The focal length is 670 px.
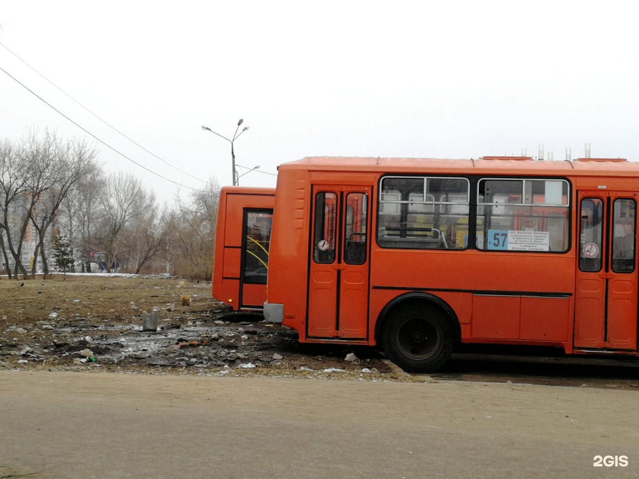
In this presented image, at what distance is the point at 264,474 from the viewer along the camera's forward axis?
441 cm

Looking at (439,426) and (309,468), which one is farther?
(439,426)

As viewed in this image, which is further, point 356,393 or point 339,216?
point 339,216

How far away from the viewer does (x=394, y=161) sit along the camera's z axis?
10781mm

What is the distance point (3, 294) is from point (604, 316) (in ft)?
62.0

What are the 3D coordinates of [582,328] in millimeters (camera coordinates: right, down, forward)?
(3924, 1328, 10031)

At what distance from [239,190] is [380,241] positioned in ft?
22.1

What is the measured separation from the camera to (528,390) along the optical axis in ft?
27.9

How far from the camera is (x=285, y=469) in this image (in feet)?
14.9

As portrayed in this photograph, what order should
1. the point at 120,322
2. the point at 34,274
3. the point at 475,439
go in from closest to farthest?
the point at 475,439
the point at 120,322
the point at 34,274

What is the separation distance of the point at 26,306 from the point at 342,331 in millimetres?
10627

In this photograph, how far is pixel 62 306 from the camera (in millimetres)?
17875

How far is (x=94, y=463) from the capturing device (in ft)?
14.8

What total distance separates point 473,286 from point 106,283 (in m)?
28.1

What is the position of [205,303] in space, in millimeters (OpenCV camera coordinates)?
(-3646, 2040, 21531)

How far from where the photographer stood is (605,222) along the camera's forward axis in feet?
33.3

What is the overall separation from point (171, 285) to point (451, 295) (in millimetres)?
24637

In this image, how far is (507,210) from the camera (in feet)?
33.7

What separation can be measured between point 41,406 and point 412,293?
5740mm

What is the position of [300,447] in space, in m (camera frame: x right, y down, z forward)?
(-0.14, 1.57, 5.05)

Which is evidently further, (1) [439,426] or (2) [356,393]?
(2) [356,393]

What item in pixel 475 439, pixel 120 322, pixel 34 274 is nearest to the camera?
pixel 475 439

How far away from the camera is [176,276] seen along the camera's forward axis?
1866 inches
